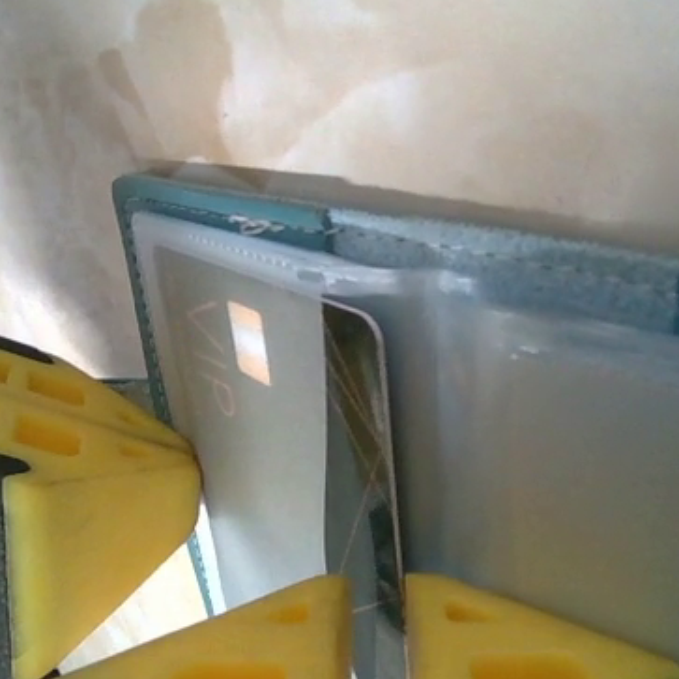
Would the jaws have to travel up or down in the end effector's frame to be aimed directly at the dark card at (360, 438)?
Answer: Up.
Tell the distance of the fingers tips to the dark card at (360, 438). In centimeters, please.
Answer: 2.2 cm.
